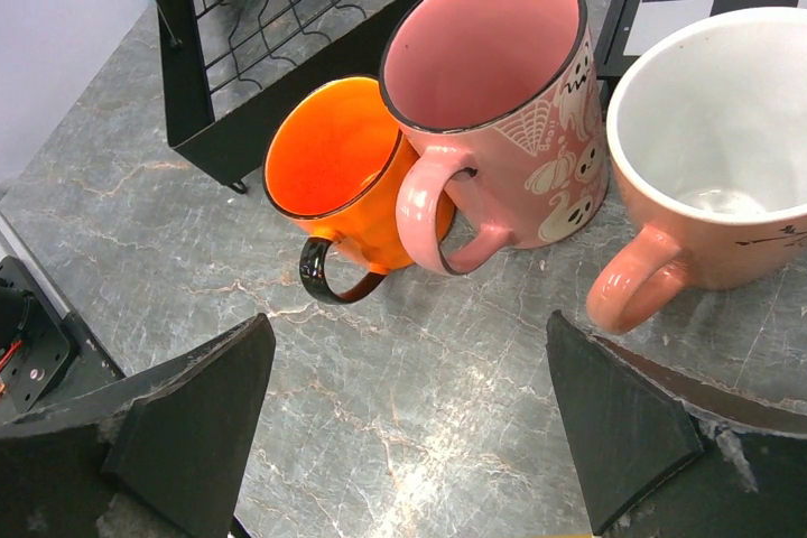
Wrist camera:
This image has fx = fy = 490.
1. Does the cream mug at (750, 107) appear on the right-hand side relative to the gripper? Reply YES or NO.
YES
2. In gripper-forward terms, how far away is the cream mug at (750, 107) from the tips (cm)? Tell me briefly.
About 9.1 cm along the axis.
